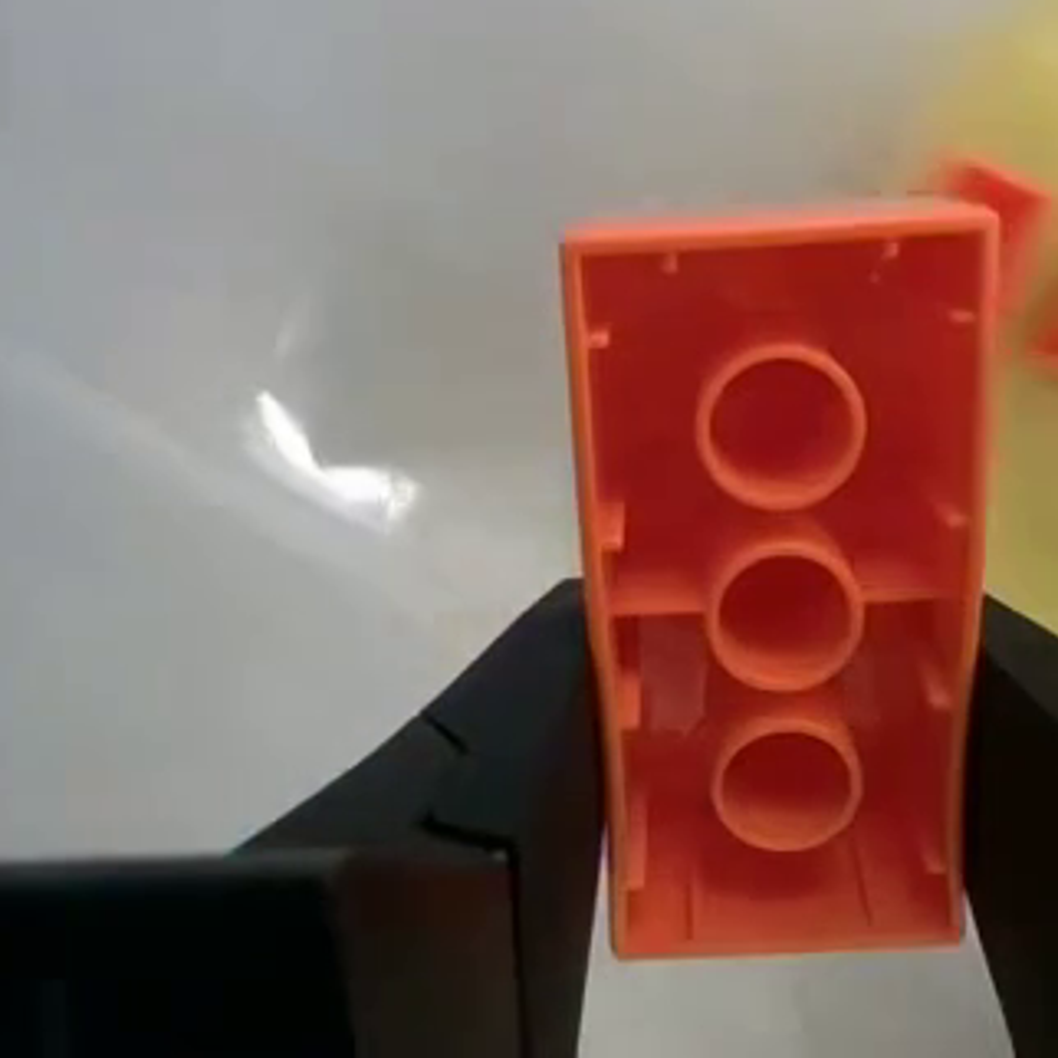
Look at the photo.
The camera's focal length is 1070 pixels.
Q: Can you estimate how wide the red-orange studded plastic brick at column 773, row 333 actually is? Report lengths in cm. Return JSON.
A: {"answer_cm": 3.0}
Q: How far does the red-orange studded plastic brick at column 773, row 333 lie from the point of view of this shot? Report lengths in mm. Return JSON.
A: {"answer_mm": 77}
